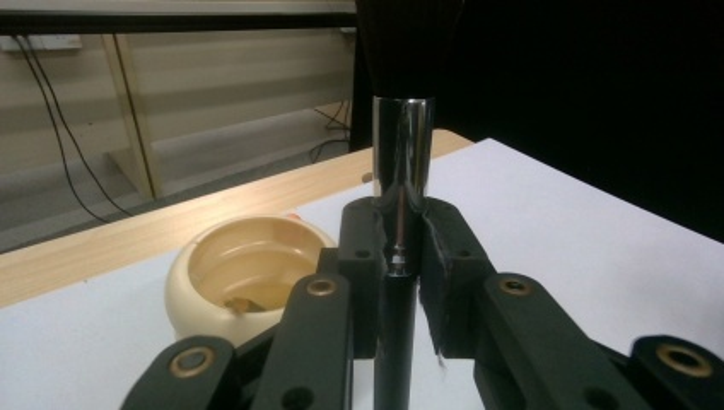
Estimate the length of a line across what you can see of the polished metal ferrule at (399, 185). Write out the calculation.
True size ~ 4.2 cm
Opposite edges: (396, 275), (403, 100)
Size in the image = sqrt((403 - 396)**2 + (275 - 100)**2) = 175 px
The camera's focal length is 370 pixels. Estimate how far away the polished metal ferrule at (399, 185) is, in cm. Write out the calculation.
Depth = focal length * true size / size in the image = 370 * 4.2 / 175 = 8.9 cm
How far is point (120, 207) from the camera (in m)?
1.390
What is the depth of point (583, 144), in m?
1.023
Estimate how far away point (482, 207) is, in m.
0.465
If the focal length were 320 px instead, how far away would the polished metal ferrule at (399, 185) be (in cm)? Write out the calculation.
Depth = focal length * true size / size in the image = 320 * 4.2 / 175 = 7.7 cm
